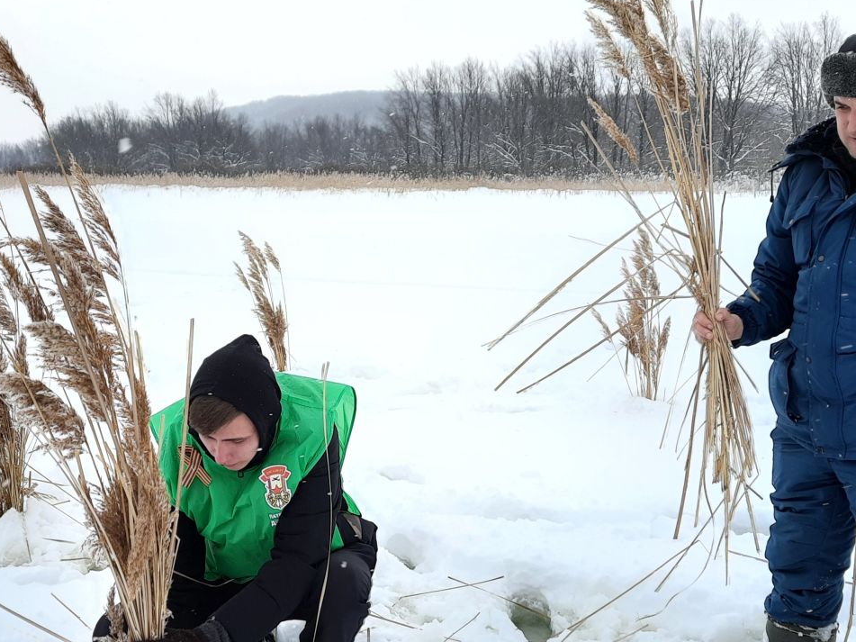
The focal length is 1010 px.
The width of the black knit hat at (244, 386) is 0.7 ft.
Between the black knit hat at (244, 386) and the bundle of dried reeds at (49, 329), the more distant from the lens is the black knit hat.
